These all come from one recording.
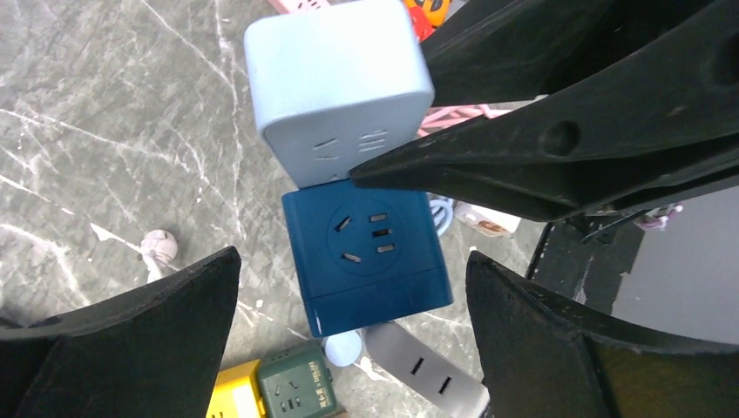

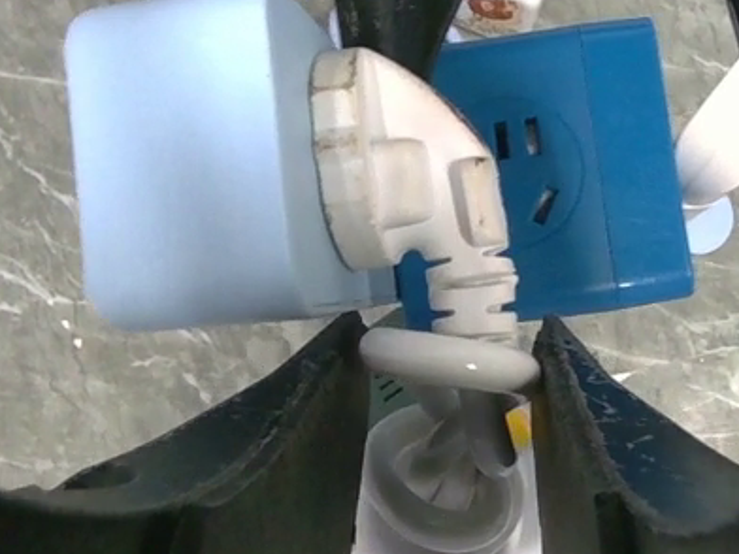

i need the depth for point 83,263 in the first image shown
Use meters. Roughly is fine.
Somewhere near 0.35 meters.
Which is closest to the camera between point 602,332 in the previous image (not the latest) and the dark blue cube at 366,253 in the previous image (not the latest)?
Point 602,332 in the previous image (not the latest), it seems.
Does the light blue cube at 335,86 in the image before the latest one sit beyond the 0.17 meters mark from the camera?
no
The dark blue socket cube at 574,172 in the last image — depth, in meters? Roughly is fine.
That's 0.16 meters.
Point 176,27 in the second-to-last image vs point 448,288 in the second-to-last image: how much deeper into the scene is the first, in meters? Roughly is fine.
My estimate is 0.26 meters.
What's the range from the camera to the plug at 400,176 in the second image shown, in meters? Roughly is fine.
0.11 meters, roughly.
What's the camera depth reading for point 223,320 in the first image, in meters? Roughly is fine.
0.13 meters or so.
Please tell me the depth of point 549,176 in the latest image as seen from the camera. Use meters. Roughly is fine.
It's 0.16 meters away.
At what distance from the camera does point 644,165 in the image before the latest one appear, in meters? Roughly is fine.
Depth: 0.09 meters.
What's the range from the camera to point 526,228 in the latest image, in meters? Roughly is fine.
Maybe 0.16 meters.
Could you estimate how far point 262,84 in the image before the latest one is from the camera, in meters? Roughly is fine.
It's about 0.08 meters away.
